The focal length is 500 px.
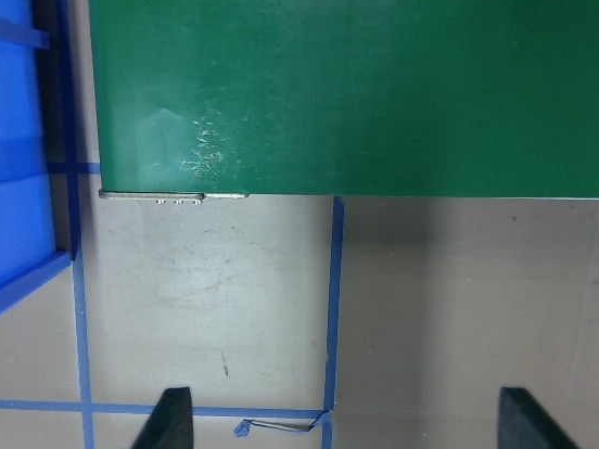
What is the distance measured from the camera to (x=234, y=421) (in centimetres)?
50.3

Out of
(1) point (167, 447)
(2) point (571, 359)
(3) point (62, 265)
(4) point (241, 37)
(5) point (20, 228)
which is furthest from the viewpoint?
(2) point (571, 359)

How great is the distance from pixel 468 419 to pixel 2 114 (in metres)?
0.492

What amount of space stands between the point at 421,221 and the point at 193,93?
0.228m

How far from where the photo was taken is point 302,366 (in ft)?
1.605

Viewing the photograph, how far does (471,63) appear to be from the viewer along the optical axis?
0.360 m

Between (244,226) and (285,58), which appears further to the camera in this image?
(244,226)

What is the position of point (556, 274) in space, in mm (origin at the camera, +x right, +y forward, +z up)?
(239, 465, -47)

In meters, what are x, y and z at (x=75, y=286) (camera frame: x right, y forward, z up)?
(-0.209, 0.475, -0.058)

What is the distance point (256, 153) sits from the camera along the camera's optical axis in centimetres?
37.6

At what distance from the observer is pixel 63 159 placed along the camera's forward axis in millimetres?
449

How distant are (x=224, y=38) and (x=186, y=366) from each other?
306 mm

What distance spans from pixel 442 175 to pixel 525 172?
0.063 metres

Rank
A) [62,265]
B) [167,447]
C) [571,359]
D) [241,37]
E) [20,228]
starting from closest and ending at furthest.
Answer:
1. [167,447]
2. [241,37]
3. [20,228]
4. [62,265]
5. [571,359]

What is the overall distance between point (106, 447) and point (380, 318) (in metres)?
0.304

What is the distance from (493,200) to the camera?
0.450 meters

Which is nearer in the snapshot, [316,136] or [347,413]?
[316,136]

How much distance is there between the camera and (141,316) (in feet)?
1.577

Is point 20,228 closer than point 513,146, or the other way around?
point 513,146

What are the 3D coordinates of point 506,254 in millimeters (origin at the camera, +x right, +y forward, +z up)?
(191, 461, -28)

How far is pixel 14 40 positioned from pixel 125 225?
0.559ft

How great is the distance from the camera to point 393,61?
0.361m

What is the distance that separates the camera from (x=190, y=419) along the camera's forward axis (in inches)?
5.75
